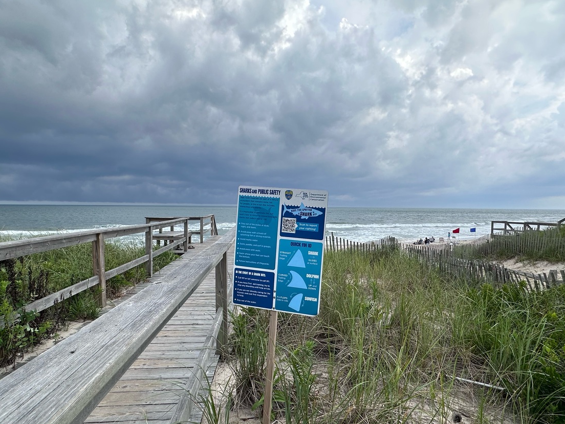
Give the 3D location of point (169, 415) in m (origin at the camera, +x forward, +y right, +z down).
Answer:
(2.59, -0.84, 1.52)

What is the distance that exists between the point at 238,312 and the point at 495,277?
514 cm

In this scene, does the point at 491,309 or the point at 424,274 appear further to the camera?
the point at 424,274

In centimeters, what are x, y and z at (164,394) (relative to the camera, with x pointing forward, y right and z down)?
(289, -98, 152)

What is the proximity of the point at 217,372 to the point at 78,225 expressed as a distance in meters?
48.2

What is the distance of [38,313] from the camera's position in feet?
12.4

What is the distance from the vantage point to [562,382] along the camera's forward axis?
273cm

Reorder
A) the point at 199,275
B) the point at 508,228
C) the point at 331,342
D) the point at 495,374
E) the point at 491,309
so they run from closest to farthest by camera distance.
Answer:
the point at 199,275 < the point at 495,374 < the point at 331,342 < the point at 491,309 < the point at 508,228

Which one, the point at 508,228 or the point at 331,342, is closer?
the point at 331,342

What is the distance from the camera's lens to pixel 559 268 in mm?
12002

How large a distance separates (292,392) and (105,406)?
57.5 inches

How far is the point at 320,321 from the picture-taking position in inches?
162

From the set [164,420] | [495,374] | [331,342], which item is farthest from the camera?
[331,342]

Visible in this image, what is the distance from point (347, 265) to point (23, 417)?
21.5 ft

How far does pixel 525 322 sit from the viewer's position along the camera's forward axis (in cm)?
370

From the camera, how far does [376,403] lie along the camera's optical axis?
2.45m

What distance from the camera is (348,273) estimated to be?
6976mm

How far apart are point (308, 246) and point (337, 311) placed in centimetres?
185

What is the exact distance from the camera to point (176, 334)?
428 cm

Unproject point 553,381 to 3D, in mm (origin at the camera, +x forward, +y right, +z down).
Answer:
(2801, 2184, 1374)

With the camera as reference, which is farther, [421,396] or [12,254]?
[12,254]

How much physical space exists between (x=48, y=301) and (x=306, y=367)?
9.92 feet

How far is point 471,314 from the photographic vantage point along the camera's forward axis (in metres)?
4.27
